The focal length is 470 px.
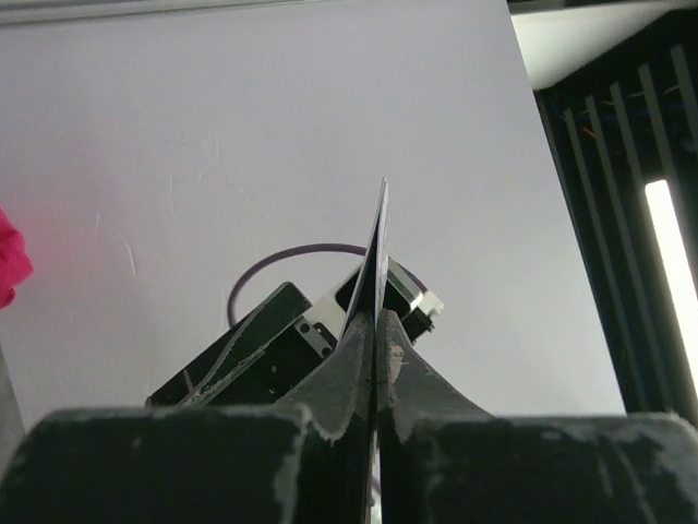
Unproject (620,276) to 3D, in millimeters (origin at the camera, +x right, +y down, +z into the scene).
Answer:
(1345, 73, 2240)

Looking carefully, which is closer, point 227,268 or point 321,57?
point 227,268

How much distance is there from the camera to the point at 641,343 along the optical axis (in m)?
2.184

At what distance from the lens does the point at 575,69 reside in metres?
2.142

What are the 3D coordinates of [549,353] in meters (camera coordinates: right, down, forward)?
(0.371, 0.169, 0.846)

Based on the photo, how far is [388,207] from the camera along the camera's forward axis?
2.613 ft

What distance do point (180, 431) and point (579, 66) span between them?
2509 mm

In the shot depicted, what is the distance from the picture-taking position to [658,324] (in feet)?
6.713

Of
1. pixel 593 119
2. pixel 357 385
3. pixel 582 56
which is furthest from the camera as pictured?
pixel 593 119

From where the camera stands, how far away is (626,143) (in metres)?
2.015

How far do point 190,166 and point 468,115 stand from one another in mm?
489

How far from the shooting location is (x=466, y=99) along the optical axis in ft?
2.795

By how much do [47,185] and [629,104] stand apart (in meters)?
2.187

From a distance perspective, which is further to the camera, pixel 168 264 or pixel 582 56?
pixel 582 56

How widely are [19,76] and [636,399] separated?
264.3 cm

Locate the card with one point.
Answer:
(378, 254)

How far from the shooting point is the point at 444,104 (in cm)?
84.0

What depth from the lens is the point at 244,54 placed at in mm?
762
